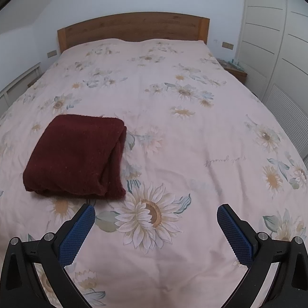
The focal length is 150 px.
<question>Estimate the distance between the camera and the garment at (77, 154).
a: 865 mm
b: 1549 mm
c: 270 mm
d: 483 mm</question>
<answer>c: 270 mm</answer>
<question>Can you tell how far the bedside table at (234, 68) is from the camera?
a: 1353 mm
b: 649 mm</question>
<answer>a: 1353 mm</answer>
<question>How far away does the surface at (73, 102) sit from the point where this was shot?
a: 942 mm
b: 535 mm</question>
<answer>b: 535 mm</answer>
<question>How far away from the viewer does the surface at (206, 220) sit?
a: 516 mm
b: 255 mm</question>
<answer>b: 255 mm</answer>
<question>Distance of the surface at (220, 155) from the lens?
a: 356 mm
b: 632 mm</question>
<answer>a: 356 mm</answer>
<question>depth of the surface at (82, 272)
a: 391 mm
b: 184 mm
c: 86 mm</question>
<answer>b: 184 mm</answer>
